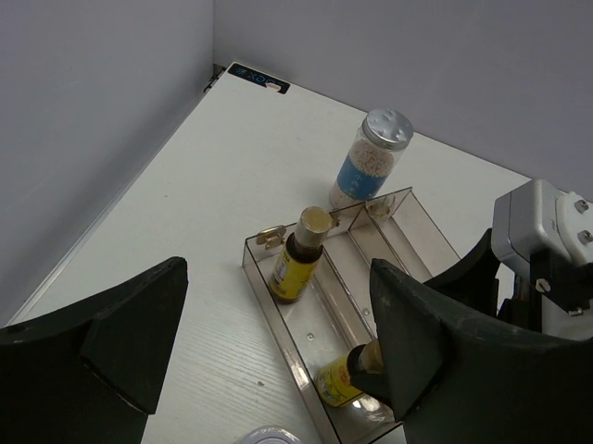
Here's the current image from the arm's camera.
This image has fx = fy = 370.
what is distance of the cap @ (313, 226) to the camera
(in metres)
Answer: 0.310 metres
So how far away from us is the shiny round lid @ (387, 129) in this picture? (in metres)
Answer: 0.408 metres
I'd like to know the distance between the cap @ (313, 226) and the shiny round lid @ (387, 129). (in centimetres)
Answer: 17.2 centimetres
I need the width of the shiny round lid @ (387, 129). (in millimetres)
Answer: 55 millimetres
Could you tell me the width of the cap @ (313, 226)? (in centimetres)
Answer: 2.7 centimetres
